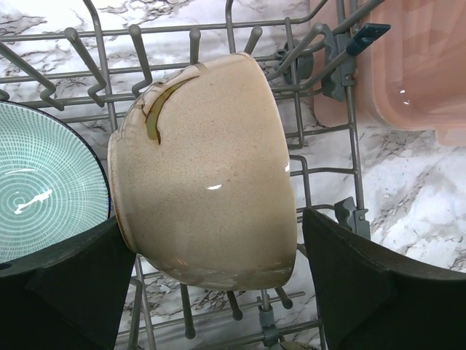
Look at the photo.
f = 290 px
Tell me the distance between the camera and the beige bowl @ (x=212, y=168).
4.0 in
Tell me the distance between the camera and the spot at (x=365, y=303).
3.0 in
Tell me the distance between the camera and the rack @ (x=352, y=130).
7.1 in
Tell me the distance between the camera and the teal-lined bowl @ (x=43, y=183).
7.1 in
Tell me the distance between the camera and the spot at (x=29, y=82).
8.5 in
